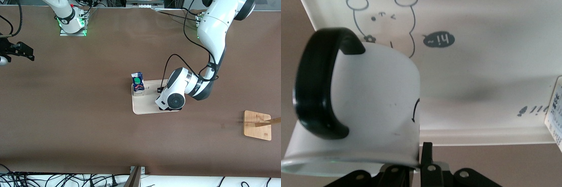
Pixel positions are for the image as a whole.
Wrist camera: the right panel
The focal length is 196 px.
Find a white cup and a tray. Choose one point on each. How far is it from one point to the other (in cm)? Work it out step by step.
White cup: at (374, 103), depth ~ 12.6 cm
Tray: at (495, 17), depth ~ 16.1 cm
Gap in the image plane ~ 11.2 cm
Depth gap = 16.1 - 12.6 = 3.5 cm
Total distance = sqrt(gap in the image plane**2 + depth gap**2) = sqrt(11.2**2 + 3.5**2) = 11.7 cm
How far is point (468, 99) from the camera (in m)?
0.215
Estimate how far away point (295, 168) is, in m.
0.131
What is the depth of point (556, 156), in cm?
27.3
